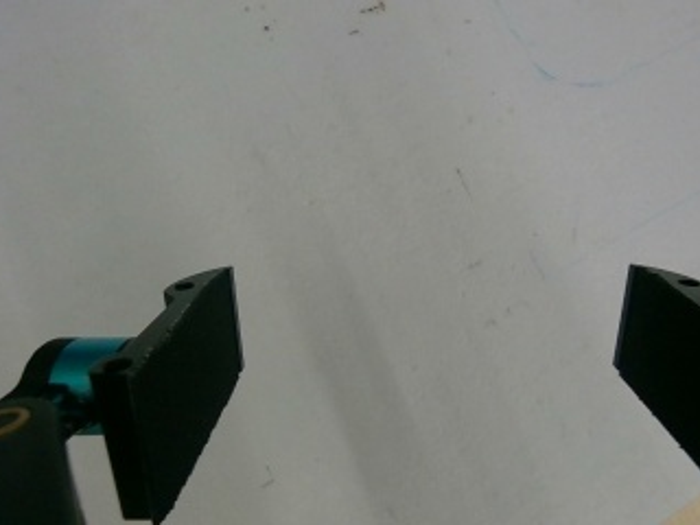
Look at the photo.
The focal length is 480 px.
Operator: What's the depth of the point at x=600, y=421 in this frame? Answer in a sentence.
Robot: The estimated depth of the point at x=600, y=421 from the camera is 8 in.
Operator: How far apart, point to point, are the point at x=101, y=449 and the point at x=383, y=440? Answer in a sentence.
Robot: distance from the point at x=101, y=449 to the point at x=383, y=440 is roughly 5 in
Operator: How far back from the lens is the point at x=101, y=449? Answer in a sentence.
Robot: The camera sees the point at x=101, y=449 at a depth of 8 in.
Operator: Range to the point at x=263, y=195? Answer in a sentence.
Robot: The depth of the point at x=263, y=195 is 9 in.
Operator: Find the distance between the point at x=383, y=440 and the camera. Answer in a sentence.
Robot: The z-distance from the camera to the point at x=383, y=440 is 8 in.
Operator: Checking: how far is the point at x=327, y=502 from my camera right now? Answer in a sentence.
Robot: From where the picture was taken, the point at x=327, y=502 is about 8 in away.
